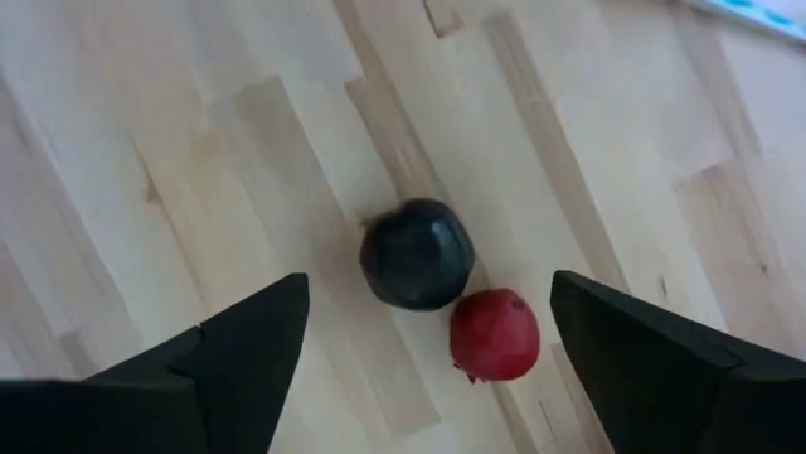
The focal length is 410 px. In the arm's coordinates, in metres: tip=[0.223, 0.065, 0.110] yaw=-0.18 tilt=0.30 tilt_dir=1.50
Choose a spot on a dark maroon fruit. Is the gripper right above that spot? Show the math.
Dark maroon fruit: pixel (418, 254)
Spot straight below the gripper: (429, 254)
Error right in the image ≈ -0.005 m
Error up in the image ≈ 0.000 m
Image right, in the arm's axes = (cos(yaw), sin(yaw)) = (cos(-0.18), sin(-0.18)) = (0.984, -0.179)
Image up, in the arm's axes = (-sin(yaw), cos(yaw)) = (0.179, 0.984)
Move = error right × image right + error up × image up = -0.005 × (0.984, -0.179) + 0.000 × (0.179, 0.984) = (-0.005, 0.001) m
Goal = tip + move = (0.223, 0.065) + (-0.005, 0.001) = (0.218, 0.066) m
Length of the move = √((-0.005)² + 0.001²) = 0.005 m
Lined up (within 0.02 m)? 0.005 < 0.02, so yes
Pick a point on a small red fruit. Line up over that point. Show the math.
Small red fruit: pixel (495, 333)
Spot straight below the gripper: (429, 254)
Error right in the image ≈ 0.031 m
Error up in the image ≈ -0.037 m
Image right, in the arm's axes = (cos(yaw), sin(yaw)) = (cos(-0.18), sin(-0.18)) = (0.984, -0.179)
Image up, in the arm's axes = (-sin(yaw), cos(yaw)) = (0.179, 0.984)
Move = error right × image right + error up × image up = 0.031 × (0.984, -0.179) + (-0.037) × (0.179, 0.984) = (0.024, -0.042) m
Goal = tip + move = (0.223, 0.065) + (0.024, -0.042) = (0.247, 0.023) m
Length of the move = √(0.024² + (-0.042)²) = 0.048 m
Lined up before the move (within 0.02 m)? 0.048 ≥ 0.02, so no
